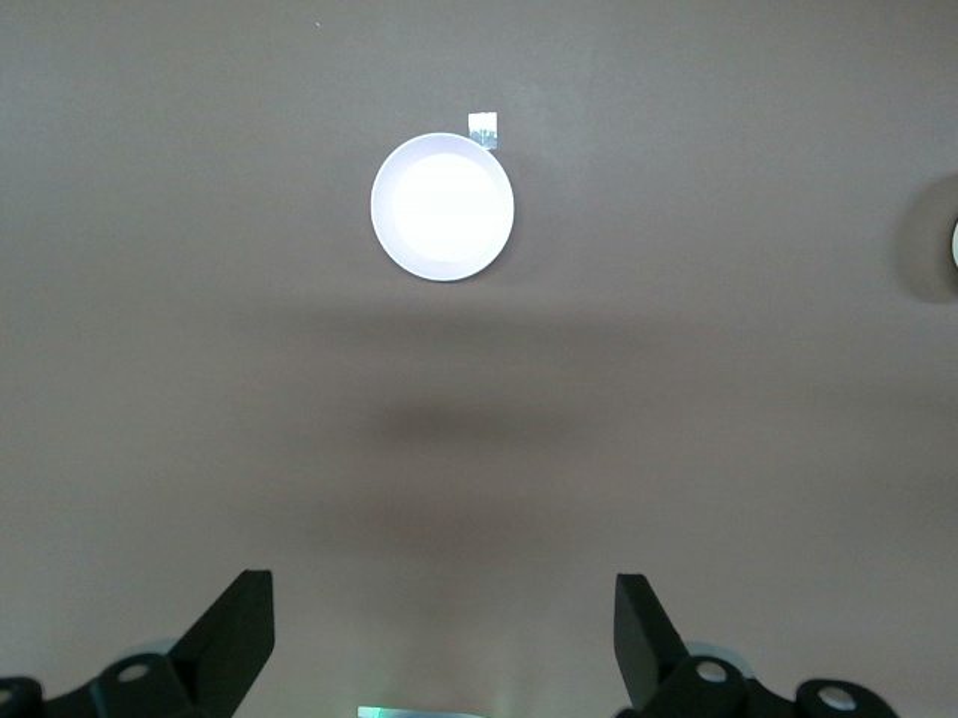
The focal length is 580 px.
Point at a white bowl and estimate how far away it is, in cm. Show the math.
Pixel: (443, 207)
Endpoints: (442, 133), (442, 281)
Span in the image = 281 − 133 = 148 px
Actual span ≈ 12.8 cm
Depth = focal length × actual span / span in the image = 580 × 12.8 / 148 = 50.2 cm
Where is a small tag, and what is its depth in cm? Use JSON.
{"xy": [482, 132], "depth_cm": 50.4}
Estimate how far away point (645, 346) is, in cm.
55.5
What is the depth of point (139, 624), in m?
0.654
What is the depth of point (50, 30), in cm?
48.8
